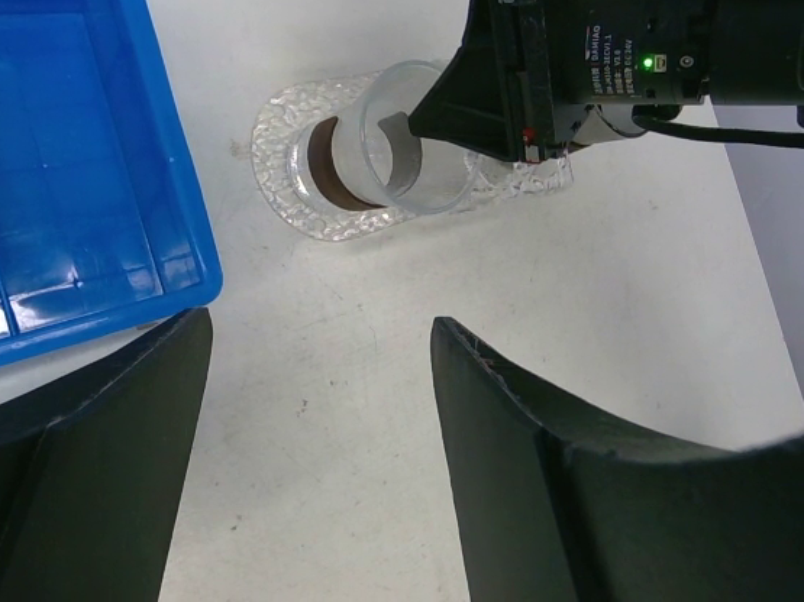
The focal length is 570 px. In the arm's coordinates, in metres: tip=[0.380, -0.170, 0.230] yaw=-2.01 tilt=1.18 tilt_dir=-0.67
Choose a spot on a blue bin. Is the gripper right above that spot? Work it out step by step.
Blue bin: pixel (22, 125)
Where the gripper would land: (153, 361)
Gap right in the image ≈ -0.084 m
Gap up in the image ≈ 0.126 m
Image right, in the arm's axes = (cos(yaw), sin(yaw)) = (cos(-2.01), sin(-2.01)) = (-0.425, -0.905)
Image up, in the arm's axes = (-sin(yaw), cos(yaw)) = (0.905, -0.425)
Move = gap right · image right + gap up · image up = -0.084 · (-0.425, -0.905) + 0.126 · (0.905, -0.425) = (0.150, 0.022) m
Target = tip + move = (0.380, -0.170) + (0.150, 0.022) = (0.530, -0.148) m
Length of the move = √(0.150² + 0.022²) = 0.152 m
Lined up (within 0.02 m)? 0.152 ≥ 0.02, so no
